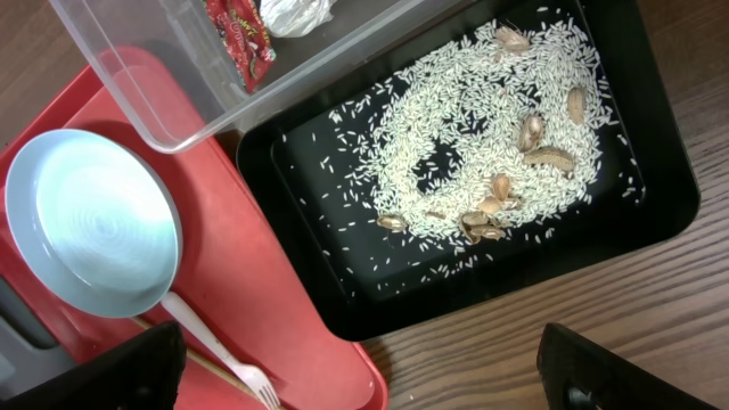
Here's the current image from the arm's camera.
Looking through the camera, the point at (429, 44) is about 26.1cm away.
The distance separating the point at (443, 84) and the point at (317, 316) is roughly 22.8cm.
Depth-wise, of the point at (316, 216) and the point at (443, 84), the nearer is the point at (443, 84).
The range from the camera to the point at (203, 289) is 35.9cm.
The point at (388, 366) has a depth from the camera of 34.4cm.
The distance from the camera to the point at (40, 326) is 40.1cm.
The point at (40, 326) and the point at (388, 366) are 38.1cm apart.
